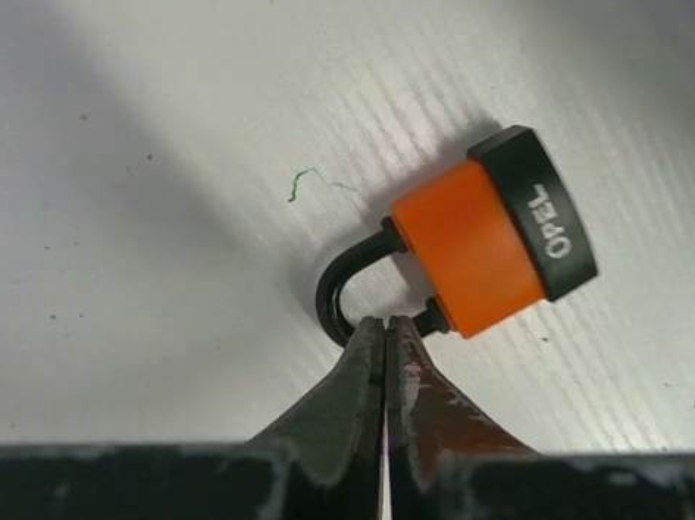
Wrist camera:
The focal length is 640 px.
forward TCP travel left to the orange padlock seen at (x=487, y=224): 2.5 cm
sideways move to the orange padlock seen at (x=487, y=224): 2.5 cm right
